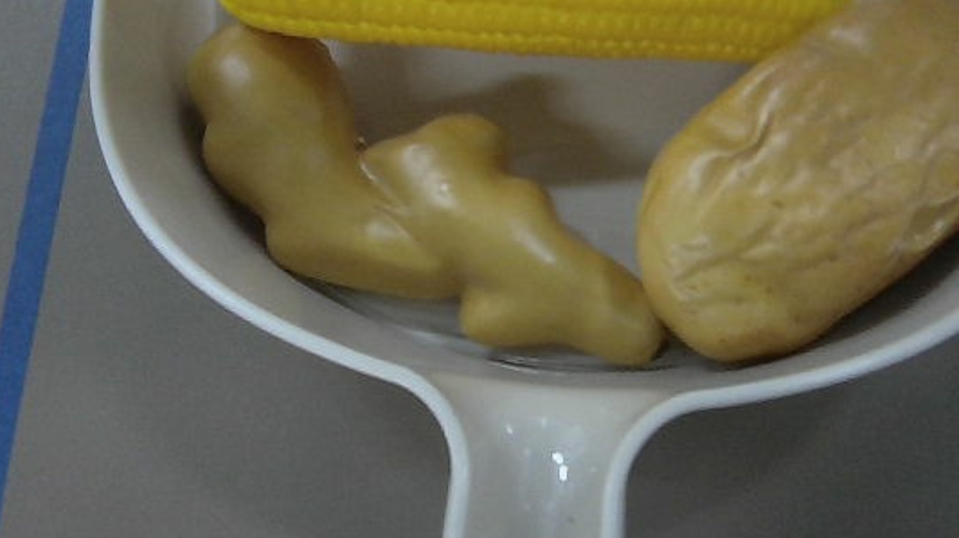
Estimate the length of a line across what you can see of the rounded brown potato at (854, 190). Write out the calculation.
Actual span: about 5.0 cm
Edge pixels: (757, 65), (912, 265)
Apparent span = sqrt((912 - 757)^2 + (265 - 65)^2) = 253 px
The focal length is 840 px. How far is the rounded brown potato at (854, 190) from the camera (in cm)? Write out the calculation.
Depth = focal length * actual span / apparent span = 840 * 5.0 / 253 = 16.6 cm
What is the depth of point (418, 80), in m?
0.226
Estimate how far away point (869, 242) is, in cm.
16.2
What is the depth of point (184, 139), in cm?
19.5
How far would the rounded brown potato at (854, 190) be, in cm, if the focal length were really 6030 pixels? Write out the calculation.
Depth = focal length * actual span / apparent span = 6030 * 5.0 / 253 = 119.2 cm
